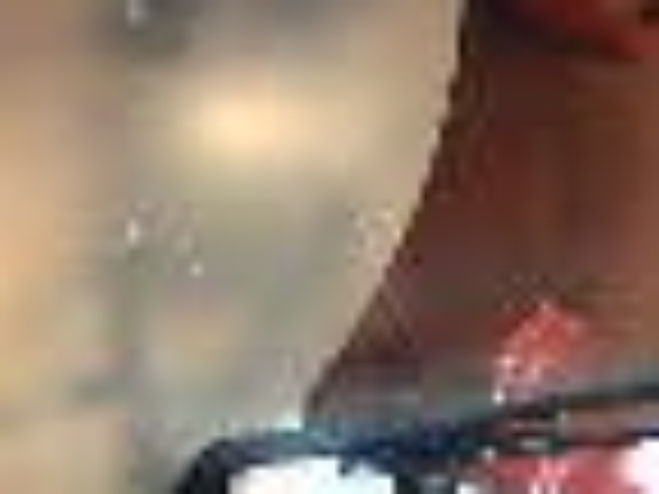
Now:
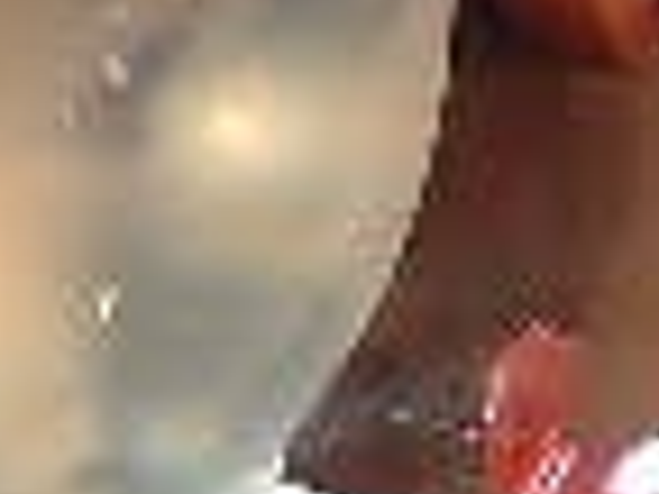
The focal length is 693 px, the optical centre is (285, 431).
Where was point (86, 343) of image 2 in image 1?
[98, 269]
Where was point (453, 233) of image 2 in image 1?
[457, 228]
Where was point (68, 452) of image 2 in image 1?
[75, 376]
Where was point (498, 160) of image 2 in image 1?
[501, 154]
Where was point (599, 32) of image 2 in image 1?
[602, 24]
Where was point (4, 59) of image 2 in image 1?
out of view
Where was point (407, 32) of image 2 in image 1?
out of view
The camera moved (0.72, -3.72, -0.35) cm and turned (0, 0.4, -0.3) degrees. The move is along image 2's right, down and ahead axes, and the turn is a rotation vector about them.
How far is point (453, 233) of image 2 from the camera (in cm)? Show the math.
Match in image 1: (457, 228)
Lens distortion: too large to triangulate
Depth by eye ≈ 189.8 cm
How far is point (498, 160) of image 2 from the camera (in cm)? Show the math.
Match in image 1: (501, 154)
Lens distortion: too large to triangulate
Depth by eye ≈ 198.4 cm
